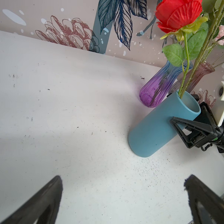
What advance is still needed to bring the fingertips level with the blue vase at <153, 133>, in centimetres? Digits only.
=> 20.8
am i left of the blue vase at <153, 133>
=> Yes
